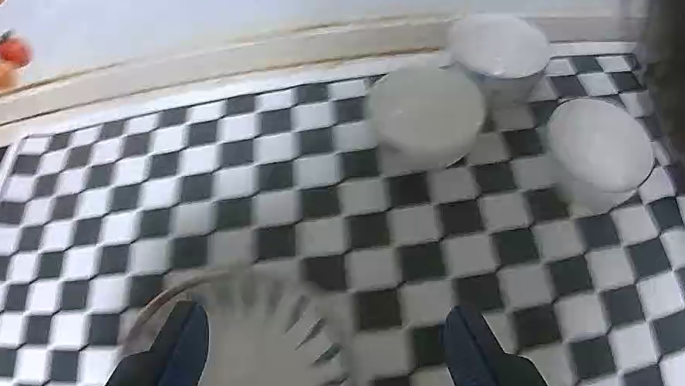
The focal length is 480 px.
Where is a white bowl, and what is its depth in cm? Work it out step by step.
Location: (428, 114)
Opposite edges: (370, 118), (484, 118)
Size in pixels = 484 - 370 = 114 px
Real size ≈ 10.2 cm
Depth = focal length * real size / size in pixels = 480 * 10.2 / 114 = 42.9 cm
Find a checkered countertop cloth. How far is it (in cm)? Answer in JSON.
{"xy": [634, 306], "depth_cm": 34.7}
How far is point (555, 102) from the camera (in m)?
0.493
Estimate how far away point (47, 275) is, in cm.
45.1
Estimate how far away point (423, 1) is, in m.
0.549
